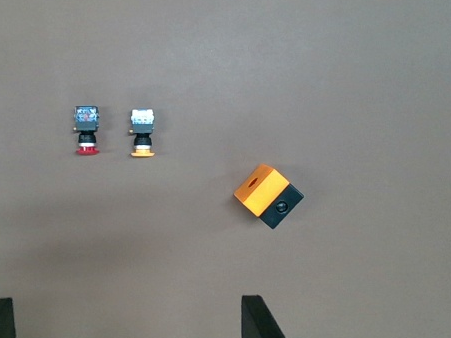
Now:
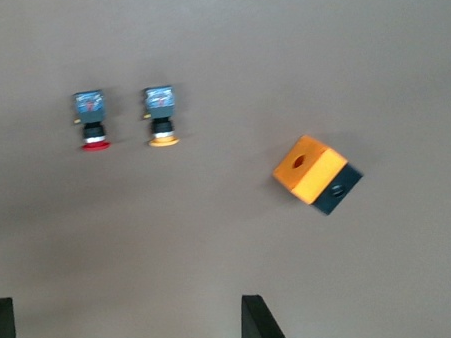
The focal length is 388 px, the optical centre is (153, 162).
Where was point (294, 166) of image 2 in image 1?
[249, 186]
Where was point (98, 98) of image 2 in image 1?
[94, 111]
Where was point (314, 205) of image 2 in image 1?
[261, 218]
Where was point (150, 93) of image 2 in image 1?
[135, 112]
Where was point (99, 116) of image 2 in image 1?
[93, 126]
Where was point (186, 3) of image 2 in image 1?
[171, 48]
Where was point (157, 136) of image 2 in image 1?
[138, 147]
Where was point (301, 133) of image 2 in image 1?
[259, 162]
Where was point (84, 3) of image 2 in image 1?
[93, 40]
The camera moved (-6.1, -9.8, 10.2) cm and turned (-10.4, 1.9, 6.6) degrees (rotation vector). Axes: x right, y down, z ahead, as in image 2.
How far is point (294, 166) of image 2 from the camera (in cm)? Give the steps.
In image 1: (249, 186)
Lens distortion: small
Without the rotation = (249, 186) rotated by (10.4, -1.9, -6.6) degrees = (234, 105)
Parallax in y = 105 − 166 = -61 px
Pixels from centre = 105 − 162 = -57 px
Depth = (focal length × move down − pixels from centre × move ahead) / parallax = (388 × (-9.8) − (-57) × 10.2) / (-61) = (-3802.4 − (-581.4)) / (-61) = -3221 / (-61) = 52.8 cm
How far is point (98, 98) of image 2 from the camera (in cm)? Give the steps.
In image 1: (94, 111)
Lens distortion: small
Without the rotation = (94, 111) rotated by (10.4, -1.9, -6.6) degrees = (68, 45)
Parallax in y = 45 − 98 = -53 px
Pixels from centre = 45 − 162 = -117 px
Depth = (focal length × move down − pixels from centre × move ahead) / parallax = (388 × (-9.8) − (-117) × 10.2) / (-53) = (-3802.4 − (-1193.4)) / (-53) = -2609 / (-53) = 49.2 cm
